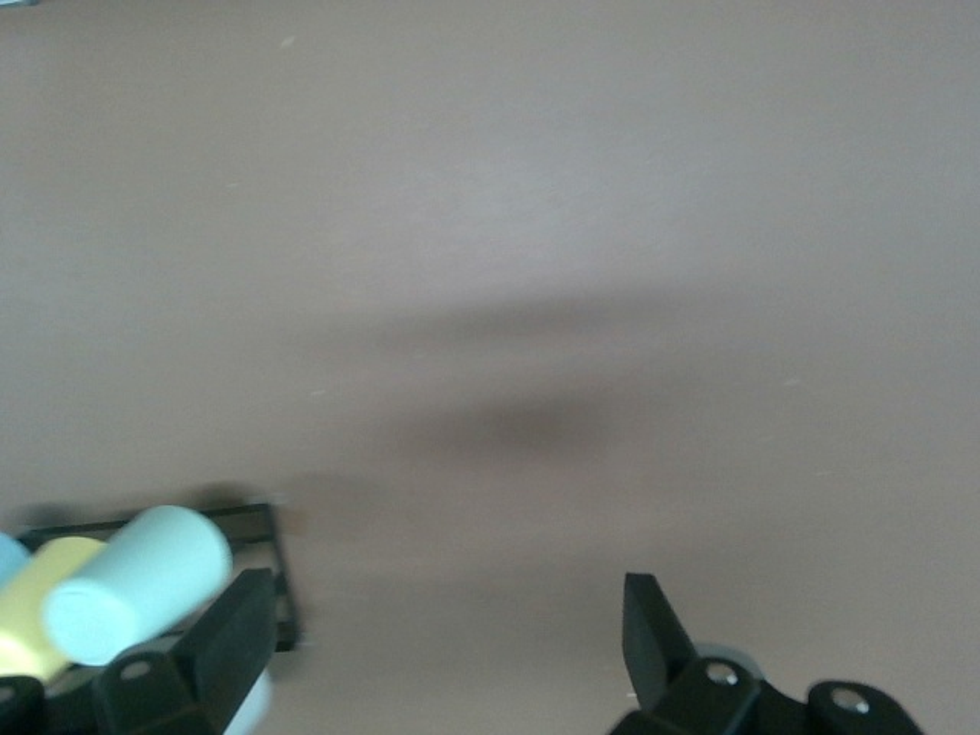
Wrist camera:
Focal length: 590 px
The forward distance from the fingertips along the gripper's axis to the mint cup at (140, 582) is 18 centimetres.
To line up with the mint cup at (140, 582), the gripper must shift left.
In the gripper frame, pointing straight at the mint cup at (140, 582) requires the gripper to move down.
